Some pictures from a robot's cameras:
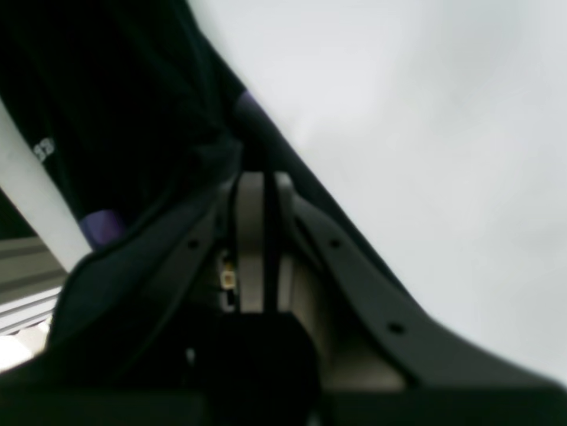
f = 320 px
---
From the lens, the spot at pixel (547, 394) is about 42 millimeters away.
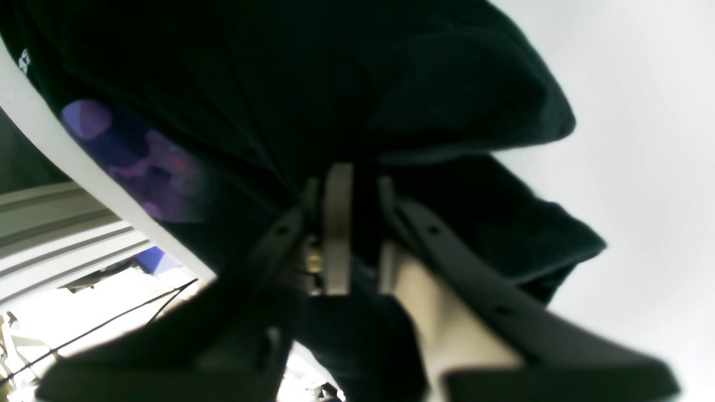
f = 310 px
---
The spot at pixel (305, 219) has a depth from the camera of 94 millimeters.
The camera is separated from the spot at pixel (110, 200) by 216 millimeters.
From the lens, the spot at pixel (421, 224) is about 87 millimeters away.
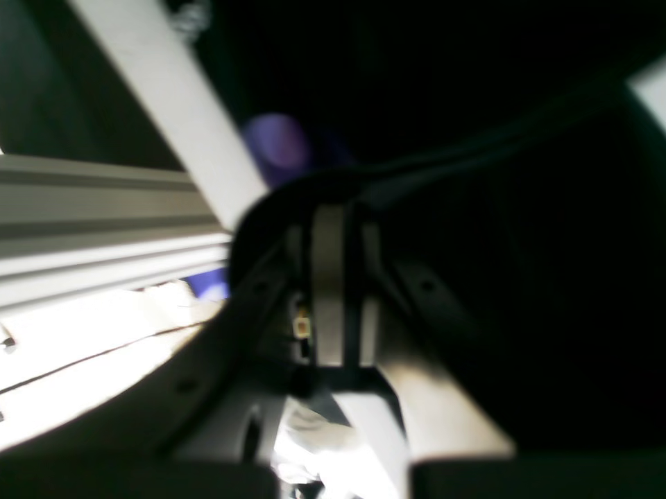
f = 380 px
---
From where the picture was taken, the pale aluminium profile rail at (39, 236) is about 174 millimeters away.
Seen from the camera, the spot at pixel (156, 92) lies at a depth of 219 millimeters.
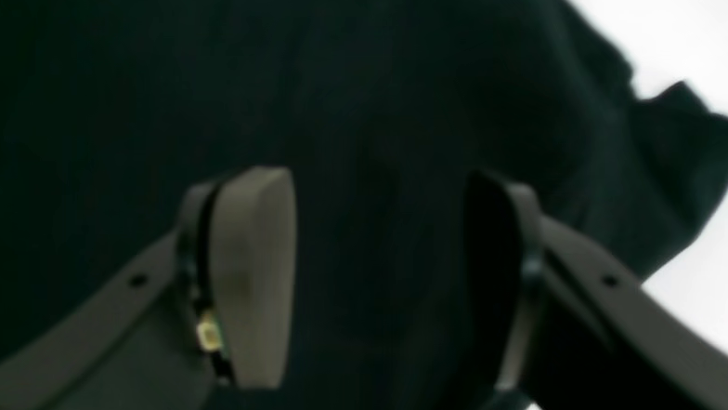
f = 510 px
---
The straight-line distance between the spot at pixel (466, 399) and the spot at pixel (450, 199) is 77 millimeters.
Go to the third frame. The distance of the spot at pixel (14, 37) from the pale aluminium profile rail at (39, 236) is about 697 millimeters.
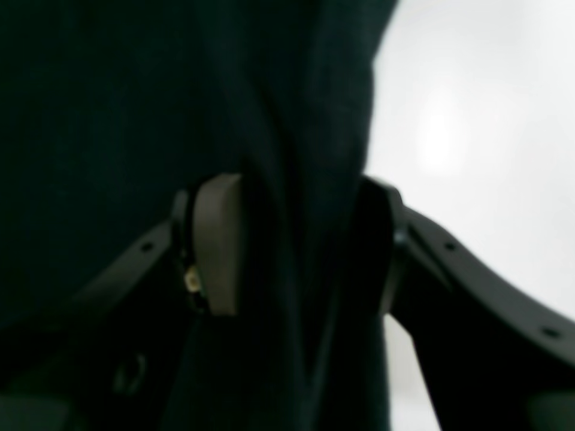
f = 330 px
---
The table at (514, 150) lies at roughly 106 millimeters from the camera.
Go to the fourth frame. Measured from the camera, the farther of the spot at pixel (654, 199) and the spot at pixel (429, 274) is the spot at pixel (654, 199).
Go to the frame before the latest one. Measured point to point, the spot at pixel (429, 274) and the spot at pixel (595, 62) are 141 millimeters apart.
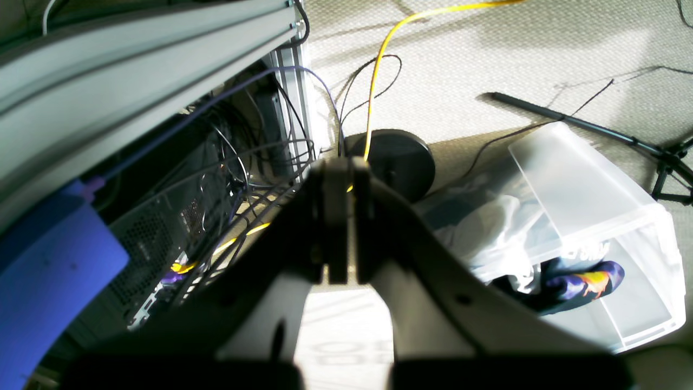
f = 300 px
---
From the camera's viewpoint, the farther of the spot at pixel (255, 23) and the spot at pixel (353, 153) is the spot at pixel (353, 153).
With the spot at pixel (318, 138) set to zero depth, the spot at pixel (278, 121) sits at -102 millimeters.
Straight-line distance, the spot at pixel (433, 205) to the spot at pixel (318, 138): 332 millimeters.
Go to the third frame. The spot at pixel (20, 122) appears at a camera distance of 653 millimeters.
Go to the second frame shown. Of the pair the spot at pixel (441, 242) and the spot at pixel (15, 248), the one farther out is the spot at pixel (15, 248).
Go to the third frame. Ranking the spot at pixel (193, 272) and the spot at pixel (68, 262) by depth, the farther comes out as the spot at pixel (193, 272).
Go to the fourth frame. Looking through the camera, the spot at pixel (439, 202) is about 203 millimeters away.
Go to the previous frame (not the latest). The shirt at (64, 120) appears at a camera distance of 139 millimeters.
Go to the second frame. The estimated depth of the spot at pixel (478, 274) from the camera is 68 millimeters.
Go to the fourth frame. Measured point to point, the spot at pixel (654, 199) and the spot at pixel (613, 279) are 178 millimeters apart.
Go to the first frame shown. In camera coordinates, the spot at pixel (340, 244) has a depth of 86 millimeters.
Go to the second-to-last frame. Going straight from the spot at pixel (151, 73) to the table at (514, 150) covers 137 millimeters.
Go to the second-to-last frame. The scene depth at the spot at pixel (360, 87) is 107 millimeters.
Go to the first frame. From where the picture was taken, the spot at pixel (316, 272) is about 80 millimeters away.
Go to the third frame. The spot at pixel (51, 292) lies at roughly 197 millimeters from the camera.
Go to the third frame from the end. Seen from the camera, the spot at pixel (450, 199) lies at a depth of 204 millimeters.
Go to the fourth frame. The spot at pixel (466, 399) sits 183 millimeters from the camera.
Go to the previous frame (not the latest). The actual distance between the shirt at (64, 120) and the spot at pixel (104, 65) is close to 28 millimeters.
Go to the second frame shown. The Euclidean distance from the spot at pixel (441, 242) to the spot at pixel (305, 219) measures 41 millimeters.
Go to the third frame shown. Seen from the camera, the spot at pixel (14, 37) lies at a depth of 635 millimeters.
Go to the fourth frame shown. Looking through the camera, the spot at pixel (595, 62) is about 248 millimeters away.
